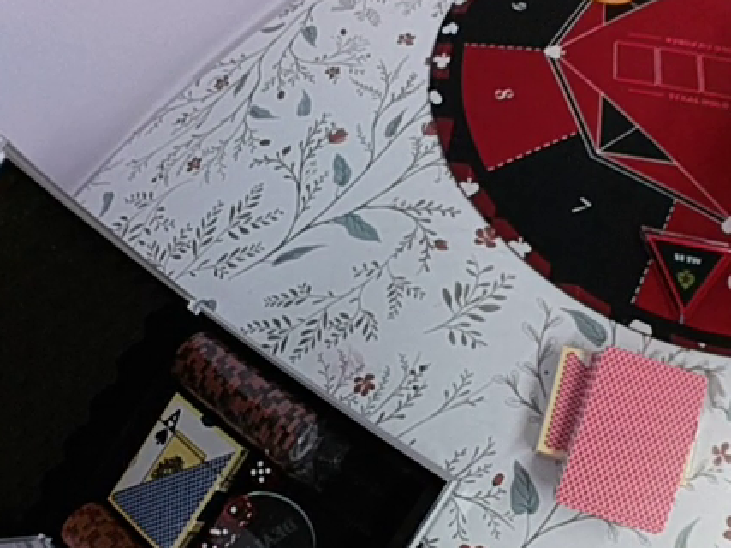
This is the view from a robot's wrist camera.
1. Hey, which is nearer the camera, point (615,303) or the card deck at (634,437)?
card deck at (634,437)
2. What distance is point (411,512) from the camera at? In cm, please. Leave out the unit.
29.4
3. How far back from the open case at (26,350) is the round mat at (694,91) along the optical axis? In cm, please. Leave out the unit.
13.6
